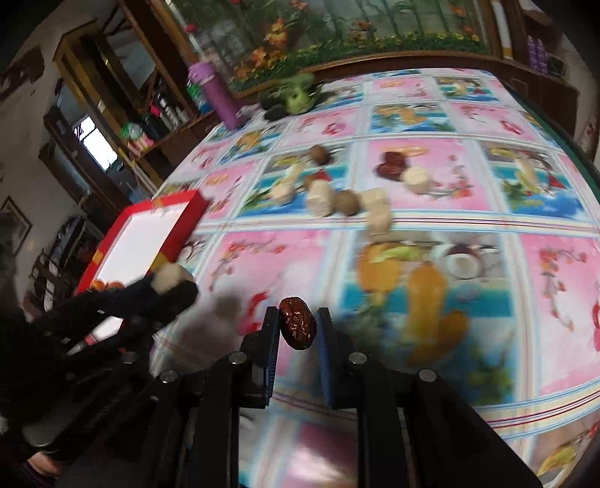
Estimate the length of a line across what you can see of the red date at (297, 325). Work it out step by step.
Real size ~ 2.8 cm
Edges: (296, 296), (299, 350)
Size in the image = sqrt((299 - 296)**2 + (350 - 296)**2) = 54 px
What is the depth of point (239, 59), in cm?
98.9
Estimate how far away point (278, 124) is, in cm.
40.8
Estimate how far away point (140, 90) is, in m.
1.366
